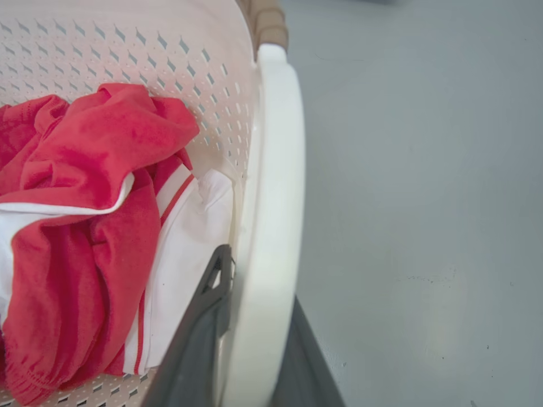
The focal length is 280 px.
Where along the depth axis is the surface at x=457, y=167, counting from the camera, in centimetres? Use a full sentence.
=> The estimated depth of the surface at x=457, y=167 from the camera is 40.7cm.
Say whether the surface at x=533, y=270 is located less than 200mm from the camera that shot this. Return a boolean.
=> false
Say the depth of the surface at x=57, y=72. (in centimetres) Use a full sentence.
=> Measured from the camera, the surface at x=57, y=72 is 17.1cm away.
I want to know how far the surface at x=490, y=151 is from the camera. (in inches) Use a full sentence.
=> Seen from the camera, the surface at x=490, y=151 lies at a depth of 16.2in.
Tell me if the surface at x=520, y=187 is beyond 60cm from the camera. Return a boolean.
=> false
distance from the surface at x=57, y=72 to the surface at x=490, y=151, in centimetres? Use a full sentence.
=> As the crow flies, the surface at x=57, y=72 to the surface at x=490, y=151 is 50.2cm.
